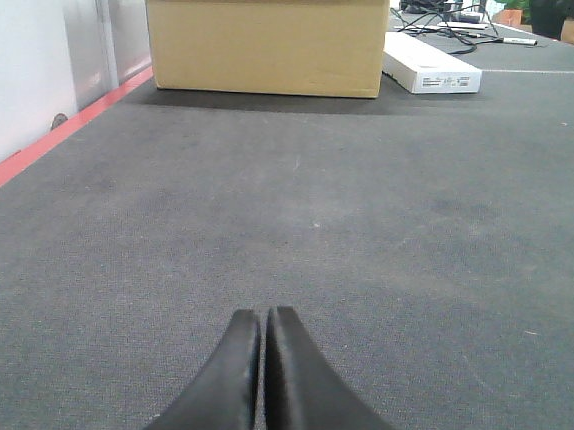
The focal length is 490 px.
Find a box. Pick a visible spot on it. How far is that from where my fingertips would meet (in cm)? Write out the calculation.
Where the fingertips would meet: pixel (266, 340), depth ≈ 12.0 cm
Box: pixel (268, 45), depth ≈ 96.1 cm
Ahead = object depth - fingertip depth = 96.1 - 12.0 = 84.1 cm
Right of the fingertips ≈ 0.5 cm
Down from the fingertips ≈ -36.1 cm
Total distance = sqrt(ahead^2 + right^2 + down^2) = sqrt(84.1^2 + 0.5^2 + (-36.1)^2) = 91.5 cm
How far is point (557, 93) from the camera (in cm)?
104.8
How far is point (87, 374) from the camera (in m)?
0.32
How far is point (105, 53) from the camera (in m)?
1.07
